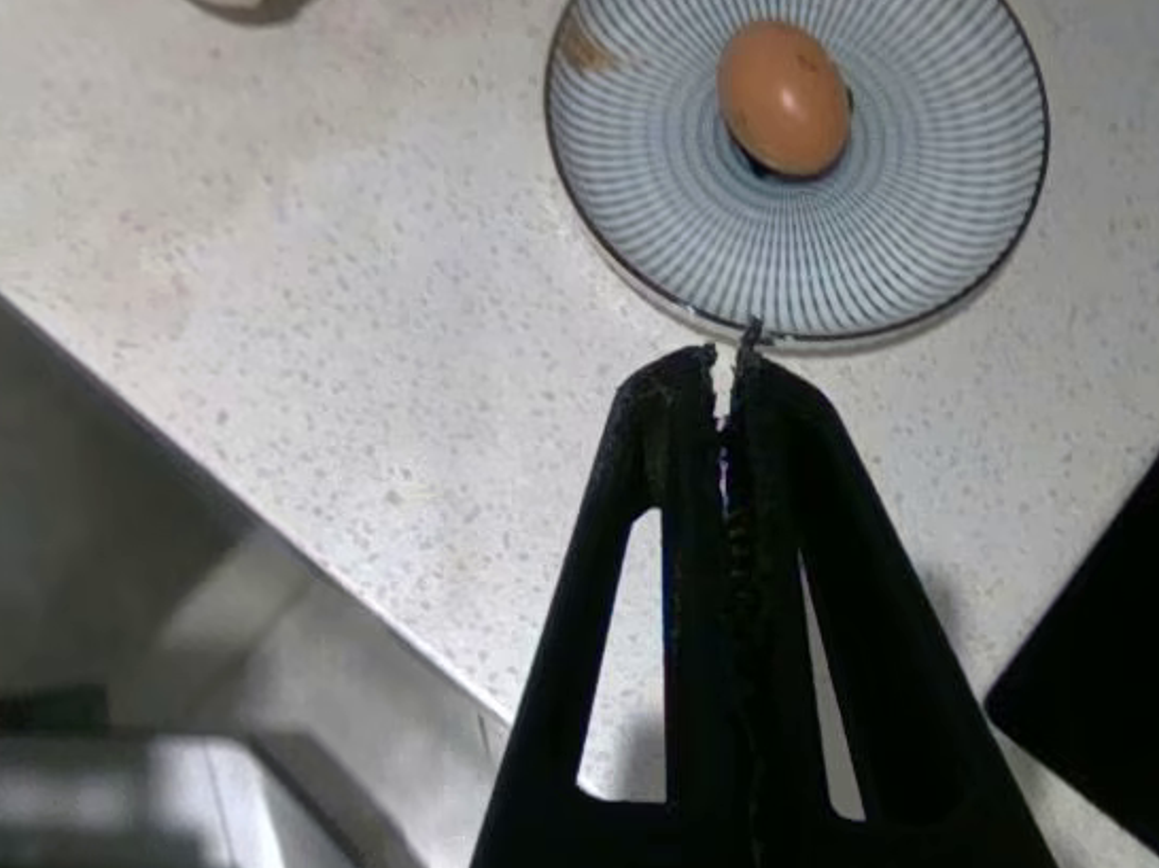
The longer of the striped plate at pixel x=839, y=257 and the brown egg at pixel x=782, y=83 in real life is the striped plate.
The vertical direction in the picture that takes the striped plate at pixel x=839, y=257 to the brown egg at pixel x=782, y=83 is up.
To bring the striped plate at pixel x=839, y=257 to the horizontal middle of the image, push it to the left.
Horizontal centring requires the brown egg at pixel x=782, y=83 to move toward the left.
